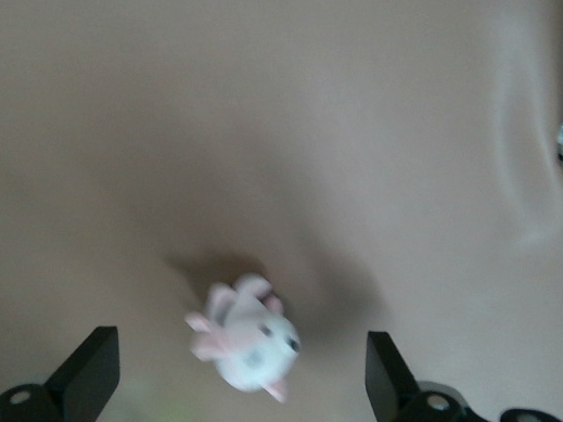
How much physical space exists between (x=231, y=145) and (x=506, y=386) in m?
0.764

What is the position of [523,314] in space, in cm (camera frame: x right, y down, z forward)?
(43.6, 18.5, 77.1)

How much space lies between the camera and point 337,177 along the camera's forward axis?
58.7cm

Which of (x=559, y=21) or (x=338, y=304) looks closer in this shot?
(x=559, y=21)

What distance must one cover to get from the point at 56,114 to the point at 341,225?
411 mm

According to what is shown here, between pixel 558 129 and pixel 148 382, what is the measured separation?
0.792 m

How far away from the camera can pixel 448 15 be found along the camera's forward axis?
480 millimetres

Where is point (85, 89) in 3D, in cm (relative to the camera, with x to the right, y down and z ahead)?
(-23.4, -14.5, 48.7)

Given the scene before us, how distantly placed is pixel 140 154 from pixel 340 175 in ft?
0.885

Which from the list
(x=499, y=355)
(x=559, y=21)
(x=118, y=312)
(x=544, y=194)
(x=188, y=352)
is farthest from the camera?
(x=499, y=355)

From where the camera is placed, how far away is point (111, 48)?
464mm

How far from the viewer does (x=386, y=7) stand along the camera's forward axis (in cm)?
46.8

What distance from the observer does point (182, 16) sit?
0.454 m

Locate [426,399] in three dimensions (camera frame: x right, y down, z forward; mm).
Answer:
(36, 47, 107)

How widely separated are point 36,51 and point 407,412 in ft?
1.711

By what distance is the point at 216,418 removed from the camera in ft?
2.648

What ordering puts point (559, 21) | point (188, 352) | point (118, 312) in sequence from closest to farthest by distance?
point (559, 21), point (118, 312), point (188, 352)

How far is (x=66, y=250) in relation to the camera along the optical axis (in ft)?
2.000

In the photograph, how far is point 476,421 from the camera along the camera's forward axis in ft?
0.358

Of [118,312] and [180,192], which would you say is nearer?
[180,192]

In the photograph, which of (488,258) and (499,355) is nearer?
(488,258)

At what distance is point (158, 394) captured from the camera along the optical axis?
805mm

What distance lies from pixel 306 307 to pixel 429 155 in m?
0.320
